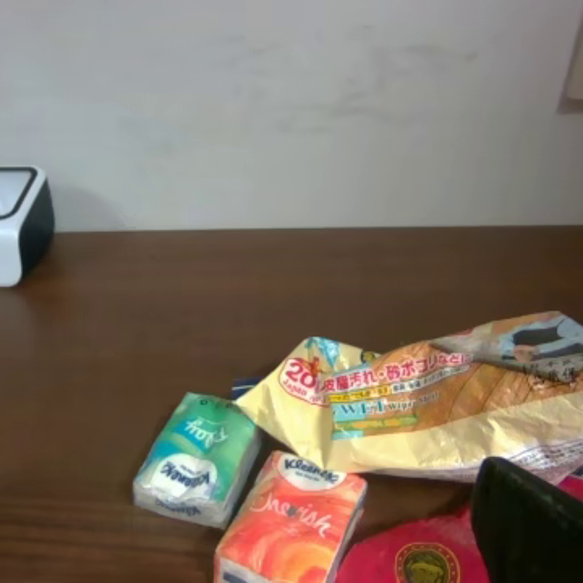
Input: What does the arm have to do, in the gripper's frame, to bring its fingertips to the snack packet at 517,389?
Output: Right by 12.6 cm / down by 5.8 cm / forward by 11.0 cm
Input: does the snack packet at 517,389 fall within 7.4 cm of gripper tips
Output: No
